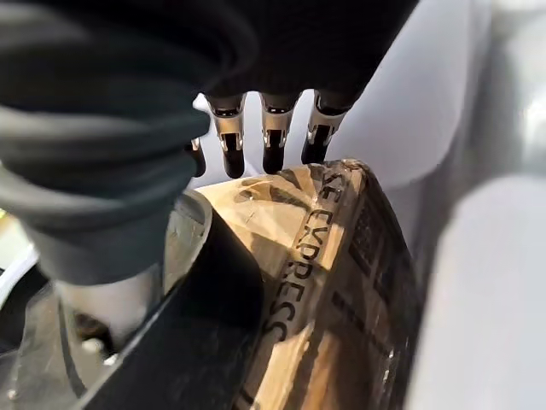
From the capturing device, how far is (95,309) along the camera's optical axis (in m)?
0.06

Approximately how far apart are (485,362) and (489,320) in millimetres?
23

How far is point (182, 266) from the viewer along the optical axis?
8.8cm

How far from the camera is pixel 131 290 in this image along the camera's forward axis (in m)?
0.06

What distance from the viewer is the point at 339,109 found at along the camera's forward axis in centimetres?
11.2

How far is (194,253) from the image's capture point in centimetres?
8.8

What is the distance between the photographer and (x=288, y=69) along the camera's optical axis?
0.222 feet

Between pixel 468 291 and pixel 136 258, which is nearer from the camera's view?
pixel 136 258

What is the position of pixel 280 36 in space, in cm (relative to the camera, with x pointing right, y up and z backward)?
(0.4, 3.8, -5.6)

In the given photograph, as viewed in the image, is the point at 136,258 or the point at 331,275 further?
the point at 331,275

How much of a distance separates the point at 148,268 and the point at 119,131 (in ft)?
0.11

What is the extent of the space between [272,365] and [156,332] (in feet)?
0.15

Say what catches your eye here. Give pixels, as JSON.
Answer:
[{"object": "carton", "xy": [323, 283]}]

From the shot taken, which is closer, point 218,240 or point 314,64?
point 314,64

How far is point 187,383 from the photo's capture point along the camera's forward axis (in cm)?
7.9

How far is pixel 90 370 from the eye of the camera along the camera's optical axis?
0.07 m

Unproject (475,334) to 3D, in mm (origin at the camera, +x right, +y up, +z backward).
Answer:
(121, -65, -150)
